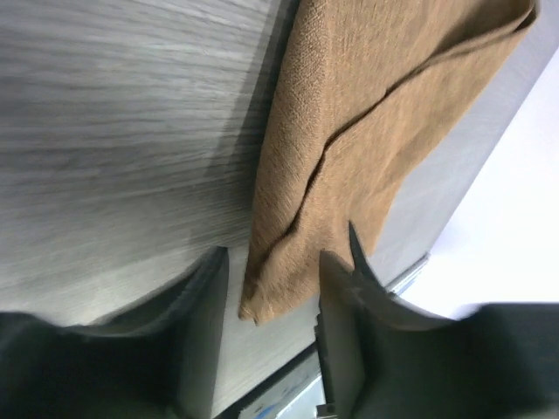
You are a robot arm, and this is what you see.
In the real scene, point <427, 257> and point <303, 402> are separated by four hundred forty-two millimetres, point to point.
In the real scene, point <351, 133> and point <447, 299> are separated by seven hundred seventy-eight millimetres, point to point.
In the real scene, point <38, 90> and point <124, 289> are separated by eighty-seven millimetres, point to point.
